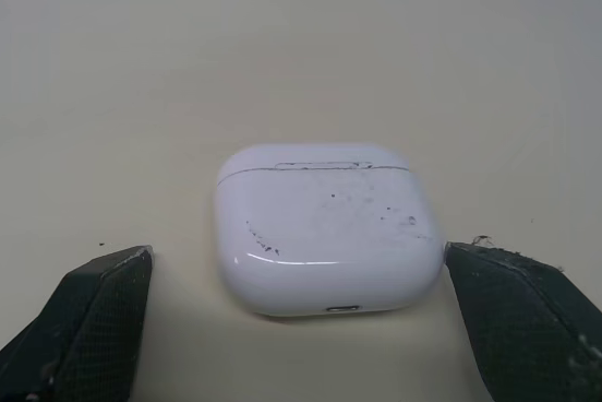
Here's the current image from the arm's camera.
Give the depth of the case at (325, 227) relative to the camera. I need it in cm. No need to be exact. 9 centimetres
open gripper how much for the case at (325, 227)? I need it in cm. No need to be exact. 5 centimetres
